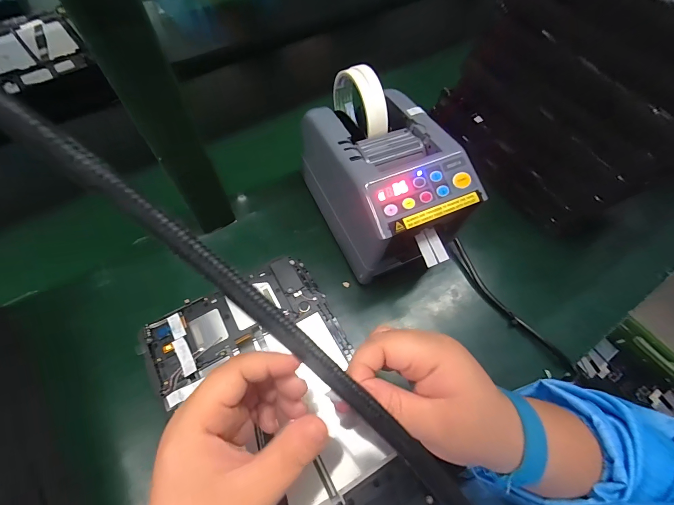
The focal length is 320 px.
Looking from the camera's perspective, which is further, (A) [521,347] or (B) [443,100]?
(B) [443,100]

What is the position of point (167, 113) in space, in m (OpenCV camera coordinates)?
(-0.136, -0.112, 0.259)

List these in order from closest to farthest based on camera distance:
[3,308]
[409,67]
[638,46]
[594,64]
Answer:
[638,46], [594,64], [3,308], [409,67]

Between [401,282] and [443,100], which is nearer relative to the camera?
[401,282]

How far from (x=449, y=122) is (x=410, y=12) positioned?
92.9 centimetres

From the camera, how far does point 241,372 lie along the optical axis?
0.569 ft

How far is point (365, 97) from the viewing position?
0.294 metres

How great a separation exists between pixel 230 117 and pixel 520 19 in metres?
1.164

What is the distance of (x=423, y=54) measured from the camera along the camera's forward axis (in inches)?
45.01

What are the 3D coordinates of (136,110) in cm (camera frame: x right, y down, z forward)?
(-15.3, -10.8, 24.5)

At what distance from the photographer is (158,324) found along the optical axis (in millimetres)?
287

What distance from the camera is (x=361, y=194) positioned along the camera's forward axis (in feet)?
0.865

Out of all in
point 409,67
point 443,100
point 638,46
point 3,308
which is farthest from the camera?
point 409,67

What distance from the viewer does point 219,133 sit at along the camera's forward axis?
1.281 m

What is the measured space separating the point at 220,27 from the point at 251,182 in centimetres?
57.2

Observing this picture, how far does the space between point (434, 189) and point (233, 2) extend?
1.192m

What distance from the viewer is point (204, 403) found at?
163 millimetres

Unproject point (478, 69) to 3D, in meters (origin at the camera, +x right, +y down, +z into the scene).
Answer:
(0.177, -0.229, 0.402)

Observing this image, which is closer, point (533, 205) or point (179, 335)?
point (179, 335)

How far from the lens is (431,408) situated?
176mm

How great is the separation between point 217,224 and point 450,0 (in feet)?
3.565

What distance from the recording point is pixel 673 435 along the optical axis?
0.820 feet

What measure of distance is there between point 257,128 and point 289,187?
1058 millimetres
